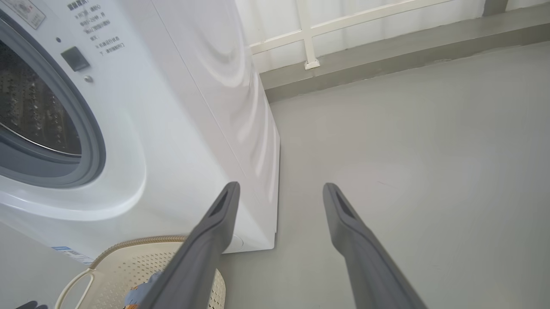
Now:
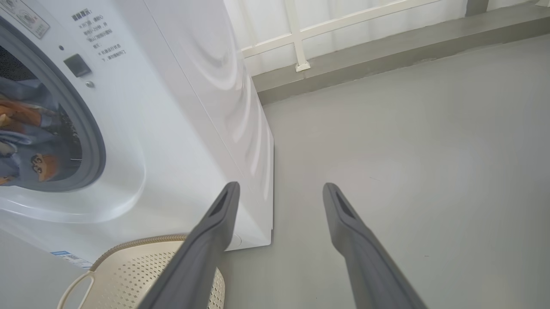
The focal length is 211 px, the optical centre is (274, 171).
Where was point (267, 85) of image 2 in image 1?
[275, 82]
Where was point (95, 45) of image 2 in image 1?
[92, 37]
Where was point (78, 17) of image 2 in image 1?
[74, 6]
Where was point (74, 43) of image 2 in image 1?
[71, 35]
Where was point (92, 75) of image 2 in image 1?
[91, 70]
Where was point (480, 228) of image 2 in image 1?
[494, 240]
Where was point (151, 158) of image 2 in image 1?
[151, 157]
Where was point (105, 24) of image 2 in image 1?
[102, 14]
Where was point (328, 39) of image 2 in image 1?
[339, 36]
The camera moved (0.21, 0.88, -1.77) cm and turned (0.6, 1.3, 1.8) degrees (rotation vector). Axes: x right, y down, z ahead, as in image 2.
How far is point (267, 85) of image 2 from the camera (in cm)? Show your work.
Same point in image 1: (275, 82)
Lens distortion: small
Corrected for the turn = (275, 82) rotated by (-0.6, -1.3, -1.8) degrees = (267, 85)
Shift in x = 267 - 267 = 0 px, too small to triangulate
Depth ≈ 108.2 cm
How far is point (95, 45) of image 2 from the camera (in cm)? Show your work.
Same point in image 1: (92, 37)
Lens distortion: too large to triangulate
Depth ≈ 20.5 cm
